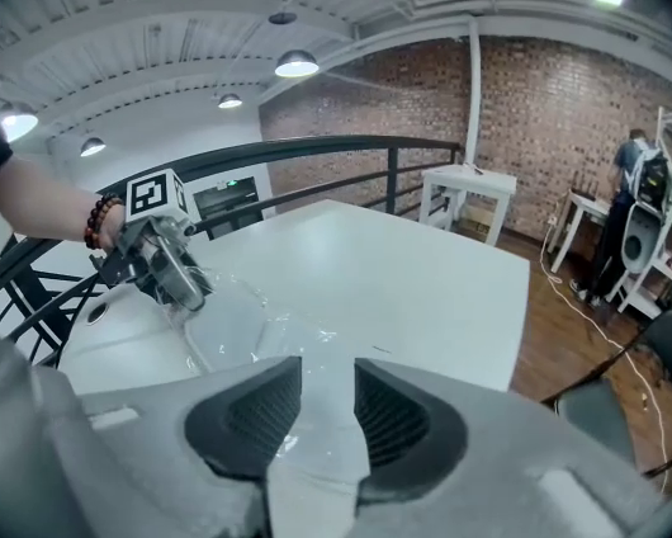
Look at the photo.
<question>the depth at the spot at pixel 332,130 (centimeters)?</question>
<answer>approximately 317.5 centimeters</answer>
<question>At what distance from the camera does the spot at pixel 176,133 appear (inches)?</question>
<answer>approximately 129.2 inches</answer>
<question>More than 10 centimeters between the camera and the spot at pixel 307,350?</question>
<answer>yes</answer>
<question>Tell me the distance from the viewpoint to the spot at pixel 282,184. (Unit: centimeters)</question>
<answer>approximately 538.4 centimeters</answer>
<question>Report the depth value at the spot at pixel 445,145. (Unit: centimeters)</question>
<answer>approximately 164.9 centimeters</answer>
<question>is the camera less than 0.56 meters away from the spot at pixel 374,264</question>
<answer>yes</answer>
